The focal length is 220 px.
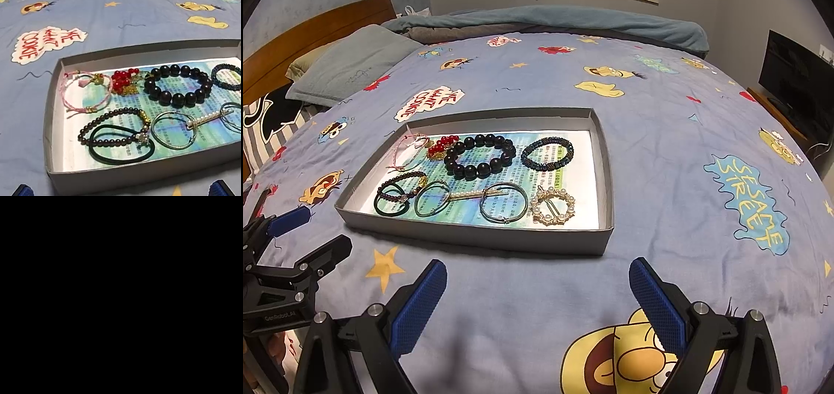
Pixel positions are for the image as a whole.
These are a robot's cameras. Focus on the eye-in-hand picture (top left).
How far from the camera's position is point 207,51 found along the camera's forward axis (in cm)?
32.4

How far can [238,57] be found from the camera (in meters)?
0.330

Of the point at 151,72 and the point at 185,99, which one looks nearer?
the point at 185,99

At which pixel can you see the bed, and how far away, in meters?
(123,7), 0.556 meters

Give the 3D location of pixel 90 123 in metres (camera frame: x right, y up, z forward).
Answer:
(-0.031, -0.026, 0.224)

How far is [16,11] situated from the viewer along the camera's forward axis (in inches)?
24.09

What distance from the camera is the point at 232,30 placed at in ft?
1.443

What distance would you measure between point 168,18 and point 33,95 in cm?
36.3

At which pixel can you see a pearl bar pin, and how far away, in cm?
(209, 116), 22.5 cm

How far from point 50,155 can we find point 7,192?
0.191 ft

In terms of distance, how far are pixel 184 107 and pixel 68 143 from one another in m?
0.135

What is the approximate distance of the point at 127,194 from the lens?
0.542 ft

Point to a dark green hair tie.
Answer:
(121,147)

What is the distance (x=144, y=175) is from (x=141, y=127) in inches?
2.73

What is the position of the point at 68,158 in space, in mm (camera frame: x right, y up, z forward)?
(-50, -56, 196)

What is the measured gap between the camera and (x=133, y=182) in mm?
165

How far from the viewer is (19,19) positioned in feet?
1.795

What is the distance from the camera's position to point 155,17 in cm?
49.1

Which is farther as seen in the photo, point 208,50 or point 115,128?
point 208,50

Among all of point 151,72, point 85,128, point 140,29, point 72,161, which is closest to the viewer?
point 72,161
